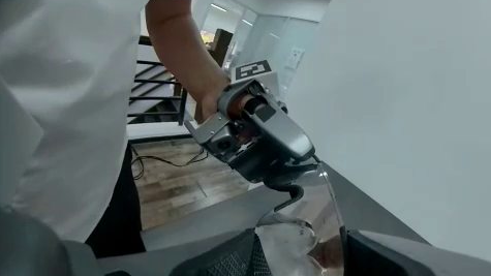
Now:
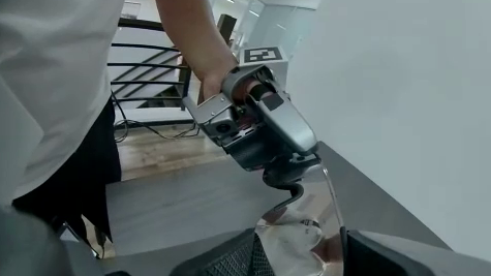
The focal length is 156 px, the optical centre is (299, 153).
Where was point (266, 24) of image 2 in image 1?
[259, 33]
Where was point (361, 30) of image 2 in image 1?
[358, 56]
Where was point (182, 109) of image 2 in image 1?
[179, 124]
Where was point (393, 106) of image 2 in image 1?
[387, 130]
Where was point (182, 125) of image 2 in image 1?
[180, 140]
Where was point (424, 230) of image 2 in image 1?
[417, 238]
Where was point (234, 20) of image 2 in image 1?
[230, 35]
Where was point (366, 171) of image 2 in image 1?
[363, 187]
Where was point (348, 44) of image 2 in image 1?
[346, 70]
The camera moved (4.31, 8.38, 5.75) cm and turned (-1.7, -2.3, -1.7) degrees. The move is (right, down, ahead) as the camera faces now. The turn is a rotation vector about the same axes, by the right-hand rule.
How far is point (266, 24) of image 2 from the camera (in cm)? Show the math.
Same point in image 1: (259, 33)
Lens distortion: too large to triangulate
Depth ≈ 311.6 cm
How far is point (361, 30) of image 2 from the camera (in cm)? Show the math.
Same point in image 1: (358, 56)
Lens distortion: too large to triangulate
Depth ≈ 59.9 cm
